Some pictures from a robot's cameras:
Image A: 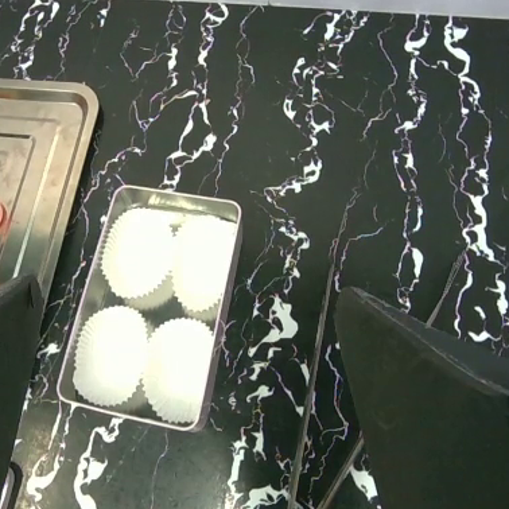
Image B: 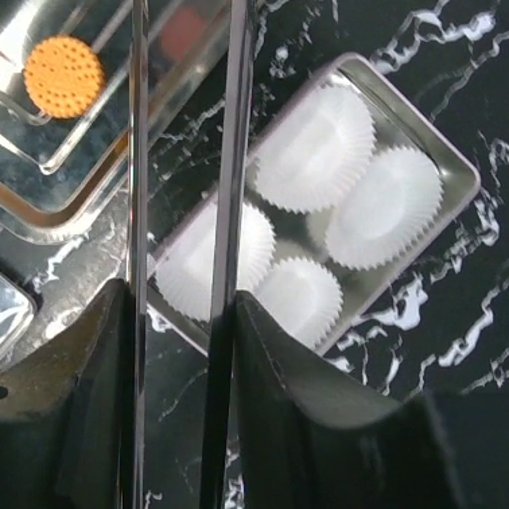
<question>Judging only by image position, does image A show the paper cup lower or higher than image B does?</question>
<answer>lower</answer>
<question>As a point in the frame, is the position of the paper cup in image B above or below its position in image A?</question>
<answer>above</answer>
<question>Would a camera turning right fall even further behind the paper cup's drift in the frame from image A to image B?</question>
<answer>no</answer>
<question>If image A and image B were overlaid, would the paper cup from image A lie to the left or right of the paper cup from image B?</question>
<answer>left</answer>
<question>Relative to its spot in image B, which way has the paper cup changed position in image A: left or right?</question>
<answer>left</answer>
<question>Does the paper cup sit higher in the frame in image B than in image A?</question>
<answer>yes</answer>
